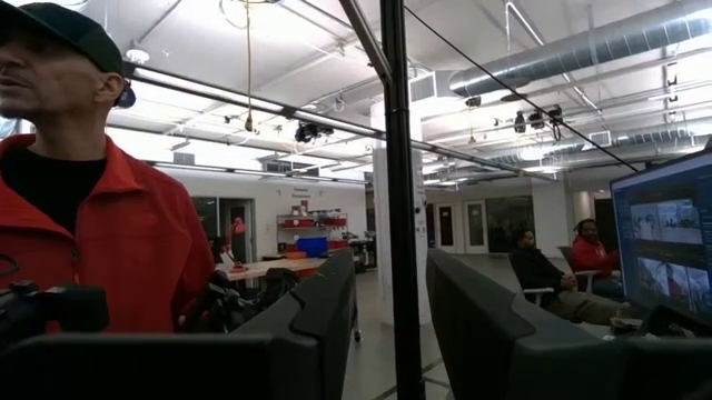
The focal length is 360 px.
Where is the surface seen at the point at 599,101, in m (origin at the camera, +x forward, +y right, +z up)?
(4.409, 3.010, 1.221)

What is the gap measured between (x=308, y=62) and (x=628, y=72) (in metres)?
3.373

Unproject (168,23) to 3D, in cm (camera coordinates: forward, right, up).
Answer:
(277.5, -145.4, 137.4)

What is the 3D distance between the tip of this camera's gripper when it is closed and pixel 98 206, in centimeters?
61.0

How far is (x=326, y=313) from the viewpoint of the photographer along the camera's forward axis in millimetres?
66

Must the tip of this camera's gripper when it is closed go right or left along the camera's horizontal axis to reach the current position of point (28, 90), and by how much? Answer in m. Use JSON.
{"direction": "left", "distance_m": 0.487}

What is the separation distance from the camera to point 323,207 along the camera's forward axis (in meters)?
5.365

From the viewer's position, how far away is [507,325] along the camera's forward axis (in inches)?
2.42

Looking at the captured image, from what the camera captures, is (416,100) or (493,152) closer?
(416,100)

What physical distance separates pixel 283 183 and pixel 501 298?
5.382 metres

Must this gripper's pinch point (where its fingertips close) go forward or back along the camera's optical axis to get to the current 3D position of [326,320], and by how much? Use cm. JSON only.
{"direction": "back", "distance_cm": 4.5}

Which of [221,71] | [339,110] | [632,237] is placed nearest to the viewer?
[632,237]

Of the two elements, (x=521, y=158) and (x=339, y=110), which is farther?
(x=521, y=158)

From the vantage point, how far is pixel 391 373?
123.79 inches

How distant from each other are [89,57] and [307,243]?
145.25 inches

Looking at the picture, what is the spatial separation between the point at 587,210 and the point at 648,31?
9.122 feet

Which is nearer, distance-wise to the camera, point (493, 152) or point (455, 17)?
point (455, 17)

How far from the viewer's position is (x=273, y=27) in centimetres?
299.1

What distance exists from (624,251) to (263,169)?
15.460 ft

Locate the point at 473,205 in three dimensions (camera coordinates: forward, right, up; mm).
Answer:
(5035, 1648, -65)

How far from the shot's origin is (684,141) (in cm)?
475.2

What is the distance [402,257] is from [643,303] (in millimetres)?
918

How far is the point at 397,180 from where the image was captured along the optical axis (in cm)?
62.0

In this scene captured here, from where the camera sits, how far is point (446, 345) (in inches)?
3.43

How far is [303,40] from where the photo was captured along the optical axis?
125.64 inches

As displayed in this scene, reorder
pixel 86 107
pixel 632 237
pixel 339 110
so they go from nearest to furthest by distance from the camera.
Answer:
pixel 86 107, pixel 632 237, pixel 339 110

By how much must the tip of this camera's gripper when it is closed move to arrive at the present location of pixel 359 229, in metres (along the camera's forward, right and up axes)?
(5.232, 0.054, -0.412)
